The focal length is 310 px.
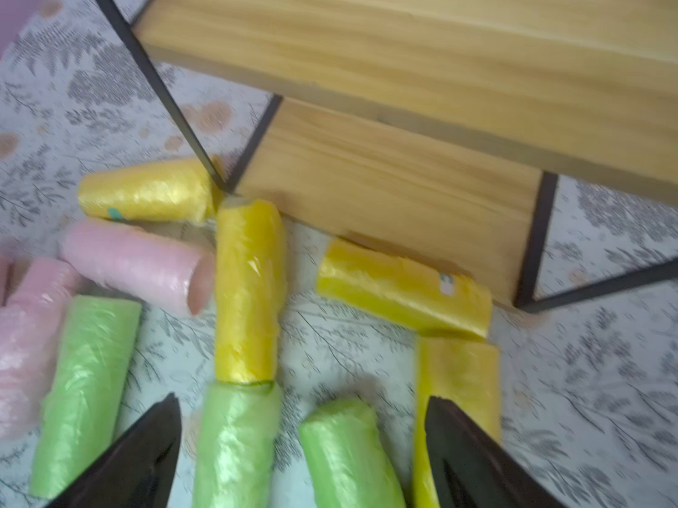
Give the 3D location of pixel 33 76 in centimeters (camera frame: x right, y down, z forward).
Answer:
(-43.1, -23.4, 37.3)

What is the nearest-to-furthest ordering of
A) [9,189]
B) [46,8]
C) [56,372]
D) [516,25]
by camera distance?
[516,25], [56,372], [9,189], [46,8]

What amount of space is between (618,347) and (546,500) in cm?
27.8

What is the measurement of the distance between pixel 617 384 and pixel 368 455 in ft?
0.674

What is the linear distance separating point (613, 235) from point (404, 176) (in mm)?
188

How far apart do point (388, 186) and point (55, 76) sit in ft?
1.564

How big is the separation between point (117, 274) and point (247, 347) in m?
0.134

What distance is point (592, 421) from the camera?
0.863ft

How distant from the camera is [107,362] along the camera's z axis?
230 millimetres

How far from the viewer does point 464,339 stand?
0.247 metres

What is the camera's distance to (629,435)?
261 millimetres

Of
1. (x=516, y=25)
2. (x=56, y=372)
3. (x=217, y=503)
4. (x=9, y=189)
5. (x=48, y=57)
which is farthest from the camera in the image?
(x=48, y=57)

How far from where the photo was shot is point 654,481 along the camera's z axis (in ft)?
0.828

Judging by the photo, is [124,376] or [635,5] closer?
[635,5]

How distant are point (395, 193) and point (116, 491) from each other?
0.287m

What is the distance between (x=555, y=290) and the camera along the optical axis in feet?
0.964

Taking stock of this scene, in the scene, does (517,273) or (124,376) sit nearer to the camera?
(124,376)

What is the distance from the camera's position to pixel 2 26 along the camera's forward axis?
41.5cm

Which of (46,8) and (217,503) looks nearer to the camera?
(217,503)

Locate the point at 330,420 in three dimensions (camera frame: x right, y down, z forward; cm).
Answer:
(-0.7, 10.8, 21.8)

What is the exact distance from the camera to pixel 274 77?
0.143 metres

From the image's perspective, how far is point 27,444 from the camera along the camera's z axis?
24.1 centimetres

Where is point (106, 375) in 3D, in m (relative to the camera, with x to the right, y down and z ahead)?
(-0.189, 0.092, 0.228)
